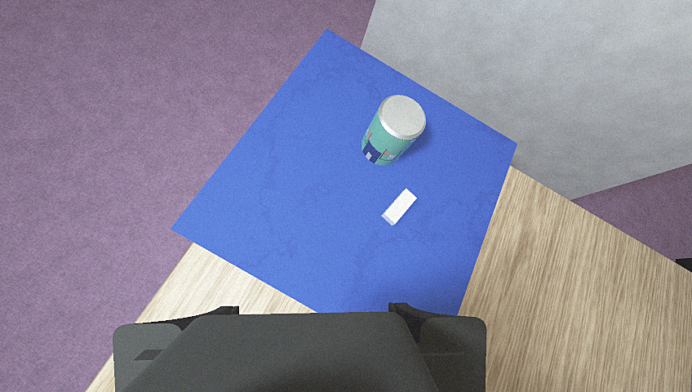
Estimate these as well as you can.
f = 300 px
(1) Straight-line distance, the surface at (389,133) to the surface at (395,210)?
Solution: 13 centimetres
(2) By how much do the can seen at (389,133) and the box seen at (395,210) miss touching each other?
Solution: 5 centimetres
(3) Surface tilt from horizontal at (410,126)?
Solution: 0 degrees
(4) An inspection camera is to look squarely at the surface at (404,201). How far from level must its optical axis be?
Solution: 90 degrees
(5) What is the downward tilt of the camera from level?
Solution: 70 degrees
